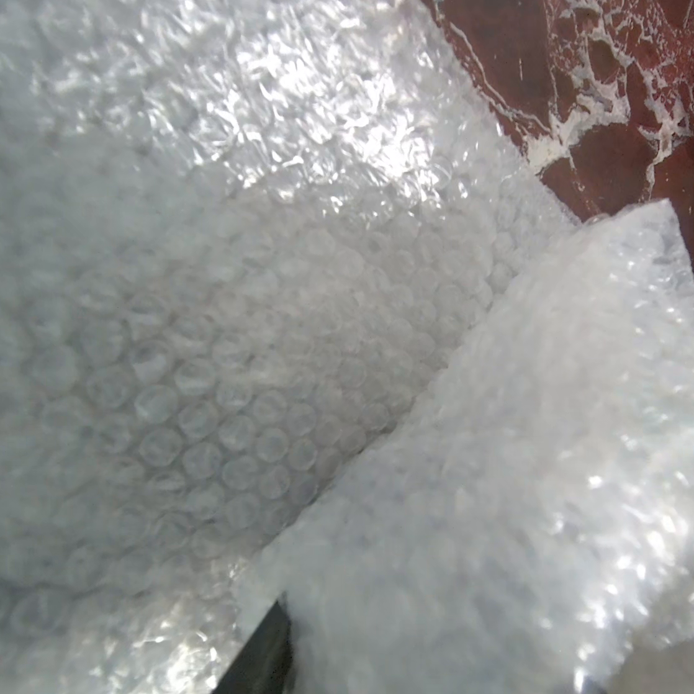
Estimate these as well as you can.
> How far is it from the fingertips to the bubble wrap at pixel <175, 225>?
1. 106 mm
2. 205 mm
1
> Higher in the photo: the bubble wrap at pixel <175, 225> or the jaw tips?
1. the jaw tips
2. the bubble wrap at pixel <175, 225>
2
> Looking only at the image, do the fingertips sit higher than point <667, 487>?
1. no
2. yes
1
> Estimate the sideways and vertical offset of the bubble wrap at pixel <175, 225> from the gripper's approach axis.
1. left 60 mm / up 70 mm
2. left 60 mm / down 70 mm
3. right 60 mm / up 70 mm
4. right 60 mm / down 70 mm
1
